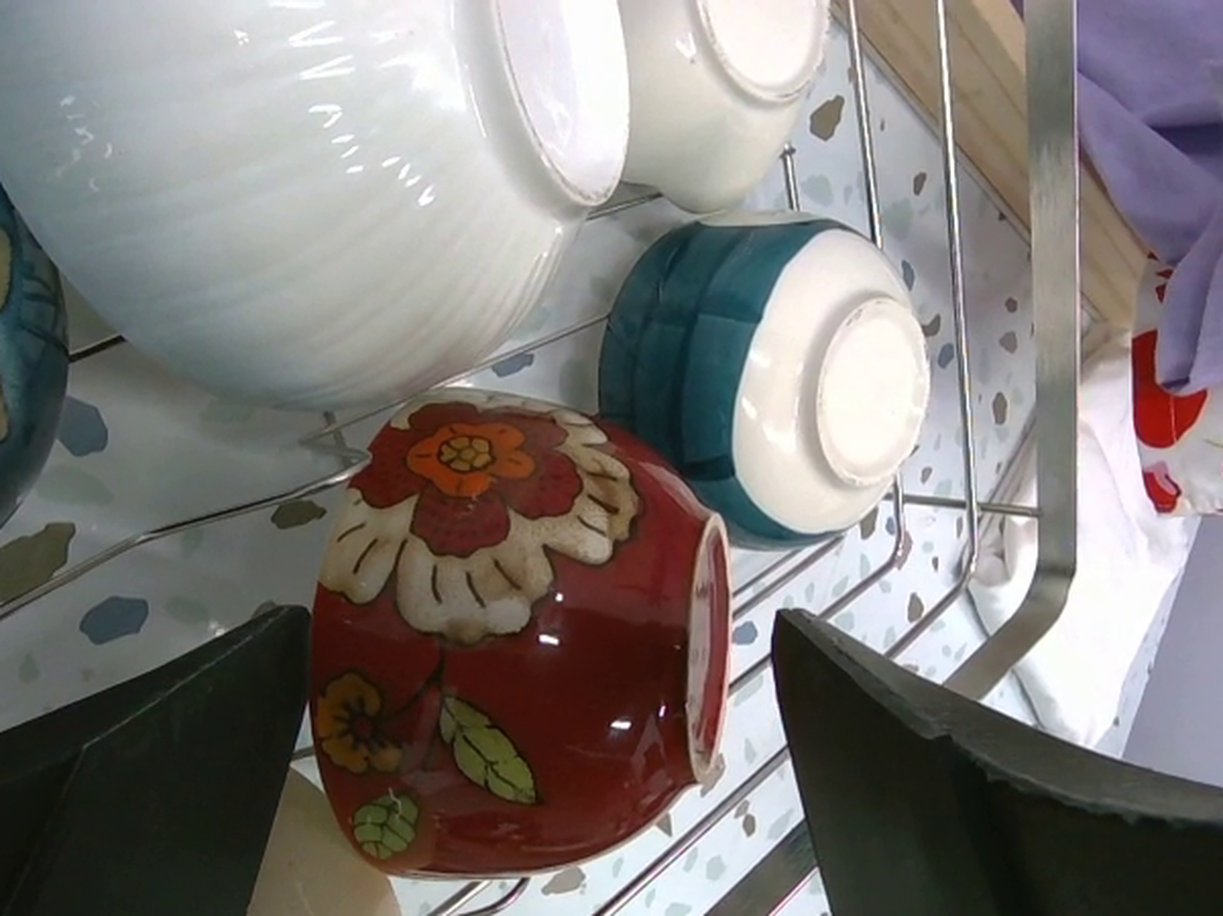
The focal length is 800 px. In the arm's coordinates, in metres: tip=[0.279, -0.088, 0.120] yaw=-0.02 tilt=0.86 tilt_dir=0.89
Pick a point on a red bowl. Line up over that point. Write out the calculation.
Red bowl: pixel (523, 595)
Going straight down, the gripper lands at: (541, 625)
Offset right in the image ≈ -0.005 m
Offset up in the image ≈ 0.008 m
Image right, in the arm's axes = (cos(yaw), sin(yaw)) = (cos(-0.02), sin(-0.02)) = (1.000, -0.020)
Image up, in the arm's axes = (-sin(yaw), cos(yaw)) = (0.020, 1.000)
Move = offset right × image right + offset up × image up = -0.005 × (1.000, -0.020) + 0.008 × (0.020, 1.000) = (-0.005, 0.008) m
New position = tip + move = (0.279, -0.088) + (-0.005, 0.008) = (0.274, -0.080) m
Distance to move = √((-0.005)² + 0.008²) = 0.009 m
Lined up to begin with (within 0.02 m)? 0.009 < 0.02, so yes
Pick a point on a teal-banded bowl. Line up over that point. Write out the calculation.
Teal-banded bowl: pixel (764, 357)
Going straight down, the gripper lands at: (541, 625)
Offset right in the image ≈ 0.094 m
Offset up in the image ≈ 0.048 m
Image right, in the arm's axes = (cos(yaw), sin(yaw)) = (cos(-0.02), sin(-0.02)) = (1.000, -0.020)
Image up, in the arm's axes = (-sin(yaw), cos(yaw)) = (0.020, 1.000)
Move = offset right × image right + offset up × image up = 0.094 × (1.000, -0.020) + 0.048 × (0.020, 1.000) = (0.095, 0.046) m
New position = tip + move = (0.279, -0.088) + (0.095, 0.046) = (0.374, -0.042) m
Distance to move = √(0.095² + 0.046²) = 0.106 m
Lined up to begin with (within 0.02 m)? 0.106 ≥ 0.02, so no
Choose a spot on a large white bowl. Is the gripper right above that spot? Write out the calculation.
Large white bowl: pixel (316, 198)
Going straight down, the gripper lands at: (541, 625)
Offset right in the image ≈ -0.038 m
Offset up in the image ≈ 0.072 m
Image right, in the arm's axes = (cos(yaw), sin(yaw)) = (cos(-0.02), sin(-0.02)) = (1.000, -0.020)
Image up, in the arm's axes = (-sin(yaw), cos(yaw)) = (0.020, 1.000)
Move = offset right × image right + offset up × image up = -0.038 × (1.000, -0.020) + 0.072 × (0.020, 1.000) = (-0.037, 0.073) m
New position = tip + move = (0.279, -0.088) + (-0.037, 0.073) = (0.242, -0.015) m
Distance to move = √((-0.037)² + 0.073²) = 0.082 m
Lined up (within 0.02 m)? 0.082 ≥ 0.02, so no
